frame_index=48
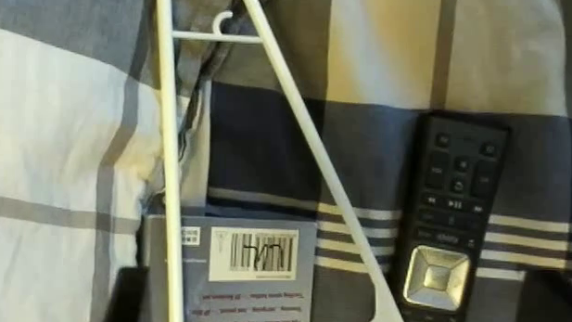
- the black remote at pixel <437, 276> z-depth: 40 cm
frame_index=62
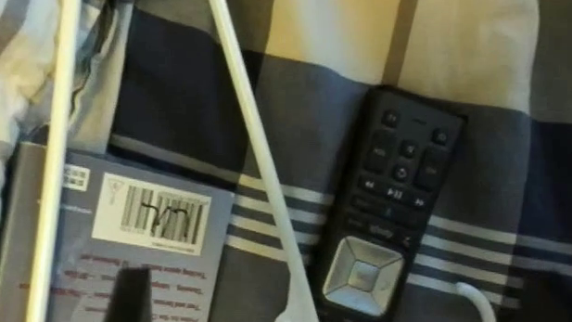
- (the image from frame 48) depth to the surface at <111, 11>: 32 cm
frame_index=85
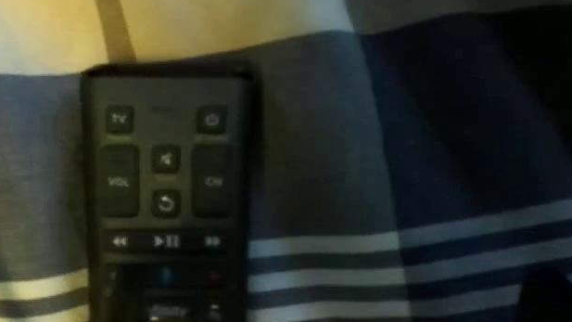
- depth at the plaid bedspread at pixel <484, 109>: 22 cm
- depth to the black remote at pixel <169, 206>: 19 cm
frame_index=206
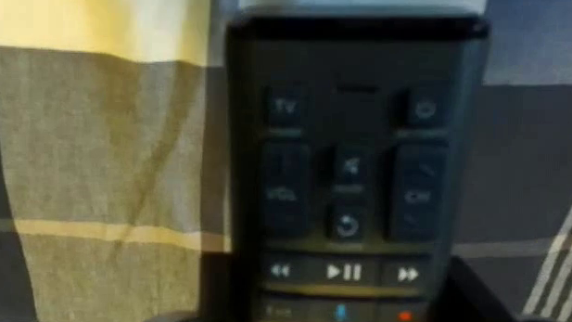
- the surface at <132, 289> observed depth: 28 cm
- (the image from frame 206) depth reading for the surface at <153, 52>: 22 cm
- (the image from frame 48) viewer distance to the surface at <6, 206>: 27 cm
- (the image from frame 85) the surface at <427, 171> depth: 21 cm
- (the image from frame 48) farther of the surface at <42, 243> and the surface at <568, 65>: The surface at <568, 65>
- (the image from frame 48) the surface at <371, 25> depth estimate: 40 cm
